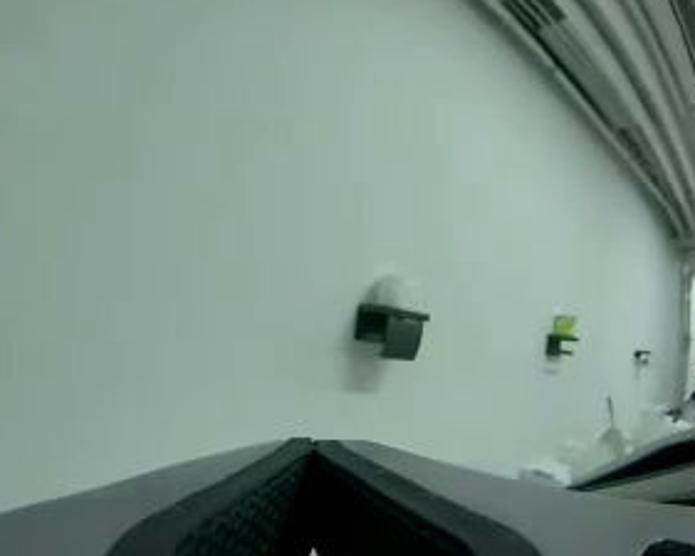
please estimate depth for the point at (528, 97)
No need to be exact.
Approximately 1.7 meters.
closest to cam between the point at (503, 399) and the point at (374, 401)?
The point at (374, 401).
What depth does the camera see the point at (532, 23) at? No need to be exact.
Approximately 1.6 meters.
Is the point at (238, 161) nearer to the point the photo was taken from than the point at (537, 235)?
Yes.
